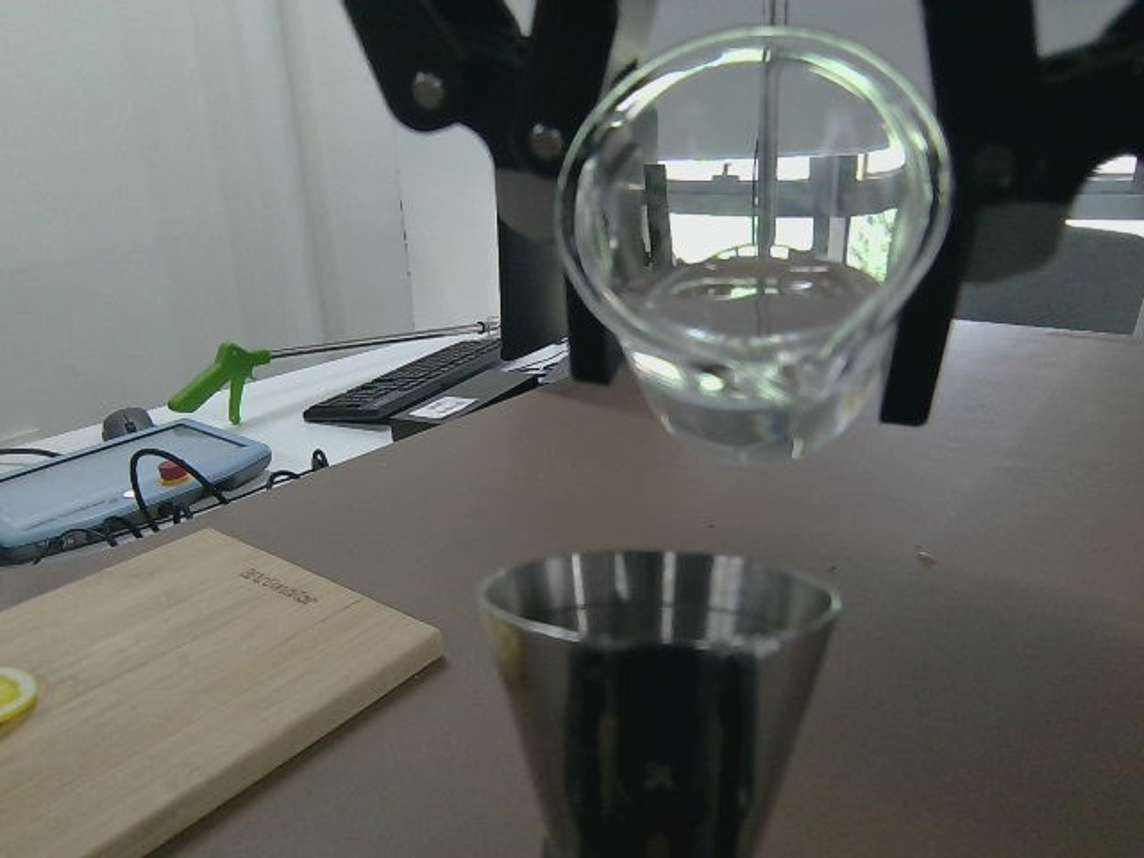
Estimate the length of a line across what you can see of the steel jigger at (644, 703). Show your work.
Real span ≈ 3.6 cm
Opposite edges: (510, 703), (808, 703)
Span in pixels = 808 − 510 = 298 px
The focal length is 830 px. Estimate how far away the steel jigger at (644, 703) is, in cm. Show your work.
Depth = focal length × real span / span in pixels = 830 × 3.6 / 298 = 10.0 cm
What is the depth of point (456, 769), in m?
0.38
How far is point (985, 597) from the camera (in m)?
0.49
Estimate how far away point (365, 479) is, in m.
0.72
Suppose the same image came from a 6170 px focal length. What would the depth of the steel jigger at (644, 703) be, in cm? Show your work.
Depth = focal length × real span / span in pixels = 6170 × 3.6 / 298 = 74.5 cm
